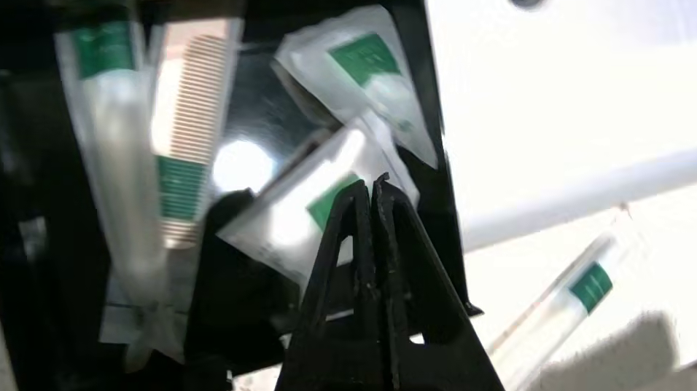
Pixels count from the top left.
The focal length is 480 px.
What distance separates the packaged comb @ x=191, y=120 from the camera?
a. 438 mm
b. 63 mm
c. 121 mm
d. 230 mm
=> d
How far is the spot at x=137, y=358 from me, looking through this camera?
a. 501 mm
b. 217 mm
c. 330 mm
=> b
distance from camera to the slim tube @ x=115, y=164?
a. 209 mm
b. 1299 mm
c. 706 mm
d. 384 mm
=> a
the depth at the spot at x=540, y=251?
a. 308 mm
b. 165 mm
c. 88 mm
=> a
